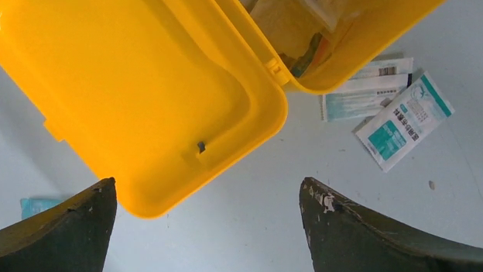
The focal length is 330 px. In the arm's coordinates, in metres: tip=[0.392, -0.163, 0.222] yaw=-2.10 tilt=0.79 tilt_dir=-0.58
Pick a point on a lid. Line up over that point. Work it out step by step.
Lid: at (106, 30)
Where the gripper would land: (200, 154)
Gap right in the image ≈ -0.076 m
Gap up in the image ≈ 0.100 m
Image right, in the arm's axes = (cos(yaw), sin(yaw)) = (cos(-2.10), sin(-2.10)) = (-0.505, -0.863)
Image up, in the arm's axes = (-sin(yaw), cos(yaw)) = (0.863, -0.505)
Move = gap right * image right + gap up * image up = -0.076 * (-0.505, -0.863) + 0.100 * (0.863, -0.505) = (0.125, 0.015) m
Goal = tip + move = (0.392, -0.163) + (0.125, 0.015) = (0.517, -0.148) m
Distance to move = sqrt(0.125^2 + 0.015^2) = 0.126 m
Already lined up (within 0.02 m)? 0.126 >= 0.02, so no
